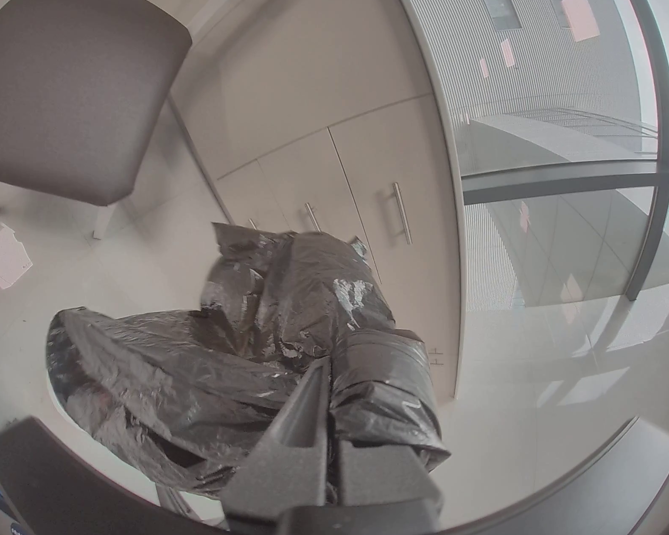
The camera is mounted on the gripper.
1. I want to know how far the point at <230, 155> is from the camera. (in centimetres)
Somewhere near 55.1 centimetres.
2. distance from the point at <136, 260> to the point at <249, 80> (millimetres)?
I'd say 576 millimetres.
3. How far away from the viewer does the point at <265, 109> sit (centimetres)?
Its depth is about 42.4 centimetres.
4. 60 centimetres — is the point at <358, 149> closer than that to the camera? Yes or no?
yes
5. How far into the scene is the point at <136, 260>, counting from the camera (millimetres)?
Close to 501 millimetres.
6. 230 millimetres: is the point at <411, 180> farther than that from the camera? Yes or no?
yes
